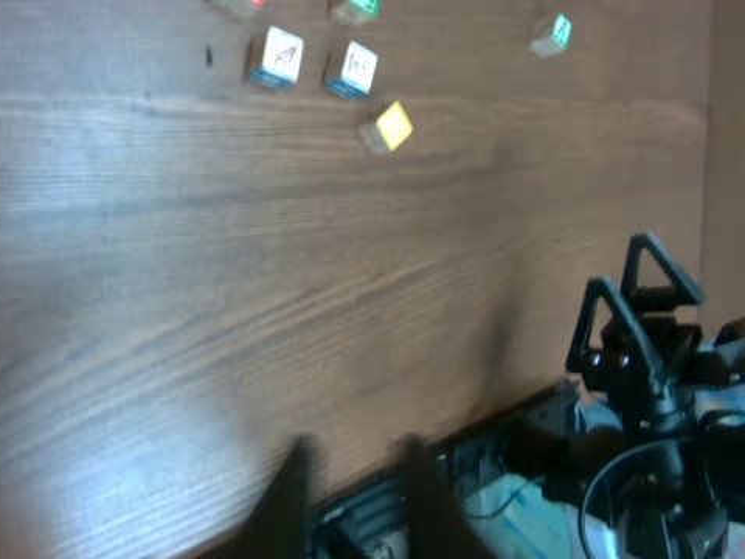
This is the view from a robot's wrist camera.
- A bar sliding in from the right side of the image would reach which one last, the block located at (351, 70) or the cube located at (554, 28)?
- The block
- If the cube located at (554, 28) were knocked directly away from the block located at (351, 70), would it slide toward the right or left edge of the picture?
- Right
